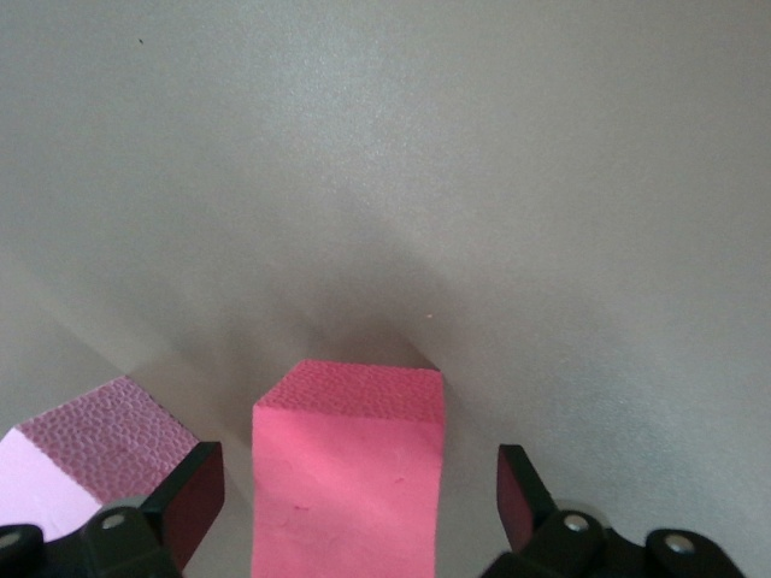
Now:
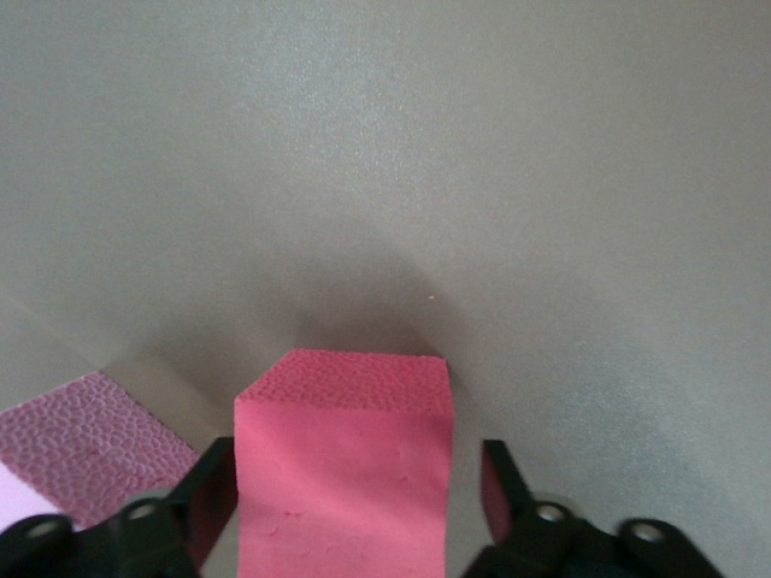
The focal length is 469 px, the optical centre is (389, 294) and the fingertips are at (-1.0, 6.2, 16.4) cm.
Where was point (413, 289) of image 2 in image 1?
[413, 308]
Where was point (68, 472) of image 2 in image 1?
[102, 467]
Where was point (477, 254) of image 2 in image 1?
[472, 276]
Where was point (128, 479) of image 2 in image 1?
[153, 475]
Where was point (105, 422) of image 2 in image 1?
[132, 422]
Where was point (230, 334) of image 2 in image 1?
[246, 345]
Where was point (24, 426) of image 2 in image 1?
[65, 425]
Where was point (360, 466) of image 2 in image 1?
[362, 467]
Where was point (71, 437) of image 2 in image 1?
[104, 436]
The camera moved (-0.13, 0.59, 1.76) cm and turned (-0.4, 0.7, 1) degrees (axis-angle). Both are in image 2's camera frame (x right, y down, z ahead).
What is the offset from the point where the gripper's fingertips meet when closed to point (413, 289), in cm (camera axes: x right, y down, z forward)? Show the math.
Same point in image 1: (413, 308)
Lens distortion: small
With the camera's turn undone = (413, 308) rotated by (0.4, -0.7, -1) degrees = (407, 304)
Shift in y = 304 − 289 = 15 px
Pixels from centre = 304 − 294 = 10 px
Depth = (focal length × move down − pixels from centre × move ahead) / shift = (469 × 0.59 − 10 × 1.76) / 15 = (276.71 − 17.6) / 15 = 259.11 / 15 = 17.3 cm
Right of the camera = (x − centre x) × depth / focal length = (413 − 389) × 17.3 / 469 = 0.9 cm
Down from the camera = (y − centre y) × depth / focal length = (289 − 294) × 17.3 / 469 = -0.2 cm
From the fingertips = (right, down, depth) − fingertips = (0.9, -0.2, 17.3) − (-1.0, 6.2, 16.4) = (1.9, -6.4, 0.9) cm
Between the fingers? no
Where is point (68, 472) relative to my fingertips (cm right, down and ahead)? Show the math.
Same point in image 1: (102, 467)
Lens distortion: small
With the camera's turn undone = (102, 467) rotated by (0.4, -0.7, -1) degrees = (98, 470)
Shift in x = 98 − 68 = 30 px
Pixels from centre = 98 − 389 = -291 px
Depth = (focal length × move right − pixels from centre × move ahead) / shift = (469 × (-0.13) − (-291) × 1.76) / 30 = (-60.97 − (-512.16)) / 30 = 451.19 / 30 = 15.0 cm
Right of the camera ≈ -10.4 cm
Down from the camera ≈ 5.8 cm
From the fingertips = (right, down, depth) − fingertips = (-10.4, 5.8, 15.0) − (-1.0, 6.2, 16.4) = (-9.4, -0.4, -1.4) cm
Between the fingers? no
